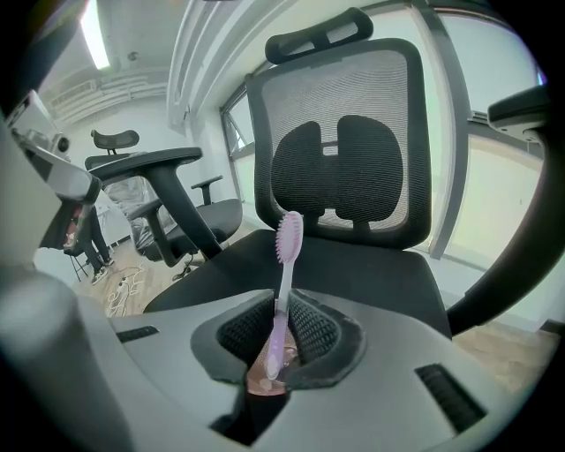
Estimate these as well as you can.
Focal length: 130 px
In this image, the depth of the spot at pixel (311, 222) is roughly 40 cm.
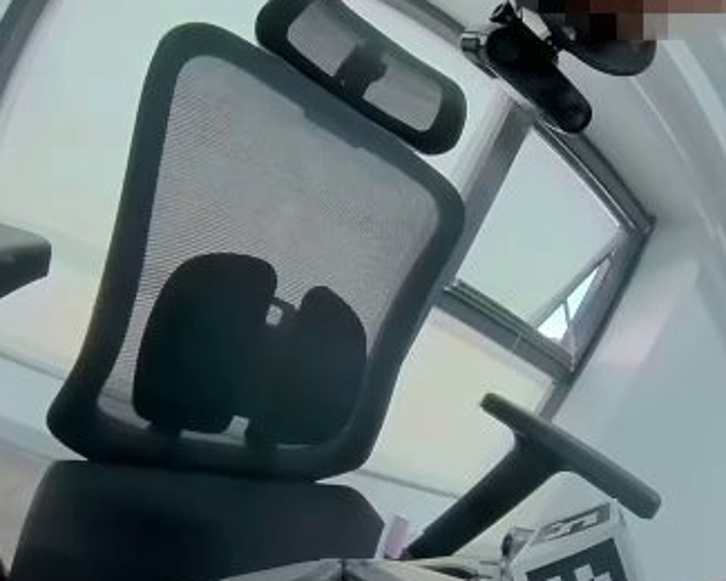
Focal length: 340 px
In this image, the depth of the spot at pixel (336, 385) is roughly 49 cm.
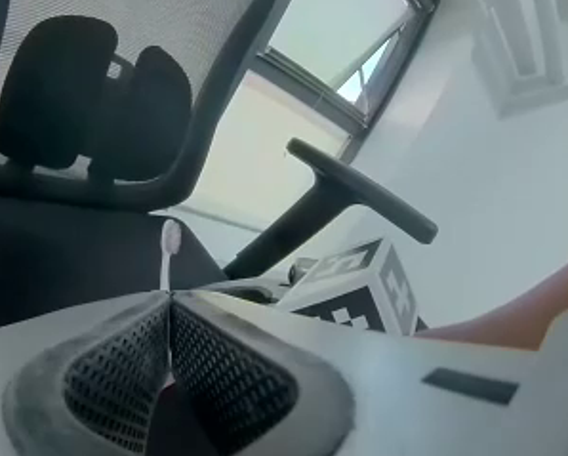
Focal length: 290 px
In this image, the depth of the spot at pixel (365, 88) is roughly 167 cm.
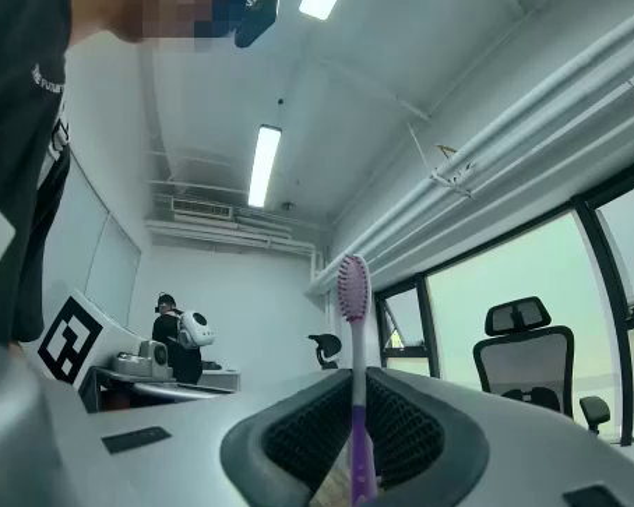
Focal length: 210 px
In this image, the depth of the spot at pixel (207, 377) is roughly 271 cm.
